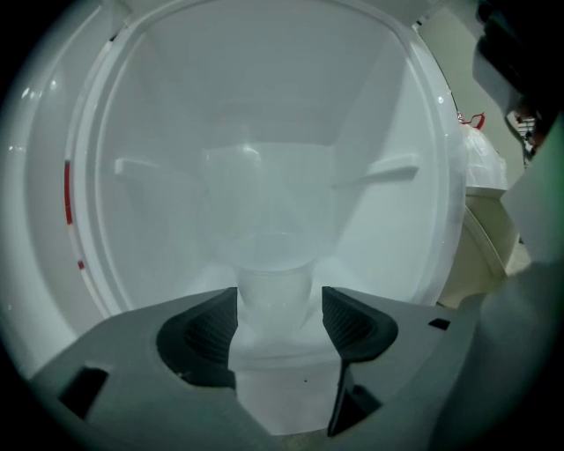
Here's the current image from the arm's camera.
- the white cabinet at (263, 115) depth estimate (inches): 6.7
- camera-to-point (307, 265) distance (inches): 8.4
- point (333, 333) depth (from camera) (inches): 2.8
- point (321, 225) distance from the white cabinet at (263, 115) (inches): 7.7
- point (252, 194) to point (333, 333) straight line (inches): 7.4
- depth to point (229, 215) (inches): 7.6
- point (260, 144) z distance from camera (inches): 7.1
